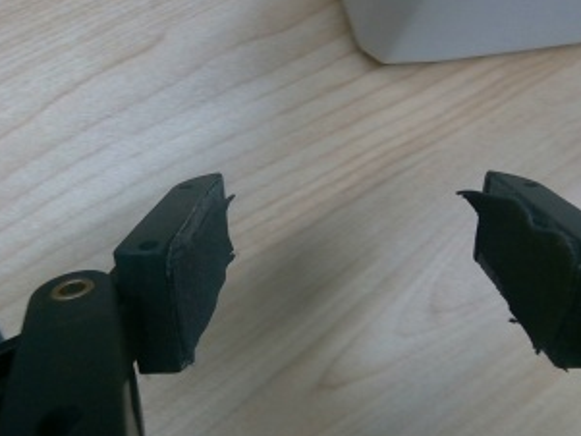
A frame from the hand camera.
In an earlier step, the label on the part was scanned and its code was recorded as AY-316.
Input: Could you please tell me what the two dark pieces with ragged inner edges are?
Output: The gripper's fingers.
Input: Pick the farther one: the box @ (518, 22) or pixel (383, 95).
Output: Pixel (383, 95)
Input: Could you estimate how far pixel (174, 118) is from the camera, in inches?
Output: 5.7 inches
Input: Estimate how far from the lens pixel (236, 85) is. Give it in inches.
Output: 5.8 inches
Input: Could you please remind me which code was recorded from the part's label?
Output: The recorded code was AY-316.
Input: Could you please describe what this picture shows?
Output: The picture shows two dark gripper fingers with ragged edges above a pale wood-grain surface, with part of a smooth grey object at the top right.
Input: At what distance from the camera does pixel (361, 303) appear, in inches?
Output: 5.5 inches
